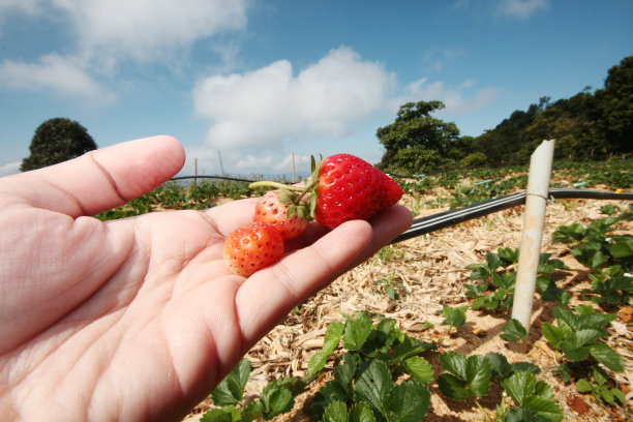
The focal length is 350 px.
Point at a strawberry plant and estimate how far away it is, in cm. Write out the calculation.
Location: (507, 280)
Opposite edges: (464, 284), (565, 267)
Size in the image = √((565 - 464)² + (284 - 267)²) = 102 px
True size ≈ 25.9 cm
Depth = focal length · true size / size in the image = 350 · 25.9 / 102 = 88.9 cm
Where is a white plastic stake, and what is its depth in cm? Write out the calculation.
Location: (533, 233)
Opposite edges: (520, 322), (545, 142)
Size in the image = √((545 - 520)² + (322 - 142)²) = 182 px
True size ≈ 38.6 cm
Depth = focal length · true size / size in the image = 350 · 38.6 / 182 = 74.2 cm
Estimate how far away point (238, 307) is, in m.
0.49
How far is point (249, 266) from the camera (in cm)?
56.3
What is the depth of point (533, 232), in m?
0.74
